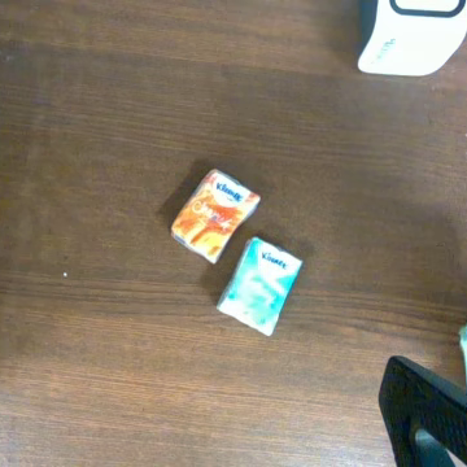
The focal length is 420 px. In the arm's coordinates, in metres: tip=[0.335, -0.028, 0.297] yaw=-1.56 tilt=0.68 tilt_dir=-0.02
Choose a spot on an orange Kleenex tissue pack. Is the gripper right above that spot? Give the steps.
Orange Kleenex tissue pack: at (222, 203)
Spot straight below the gripper: (165, 343)
Gap right in the image: about 0.051 m
Gap up in the image: about 0.129 m
Image right, in the arm's axes = (cos(yaw), sin(yaw)) = (cos(-1.56), sin(-1.56)) = (0.011, -1.000)
Image up, in the arm's axes = (-sin(yaw), cos(yaw)) = (1.000, 0.011)
Move = gap right * image right + gap up * image up = 0.051 * (0.011, -1.000) + 0.129 * (1.000, 0.011) = (0.130, -0.050) m
New position = tip + move = (0.335, -0.028) + (0.130, -0.050) = (0.465, -0.078) m
Distance to move = sqrt(0.130^2 + (-0.050)^2) = 0.139 m
Lined up (within 0.02 m)? 0.139 >= 0.02, so no
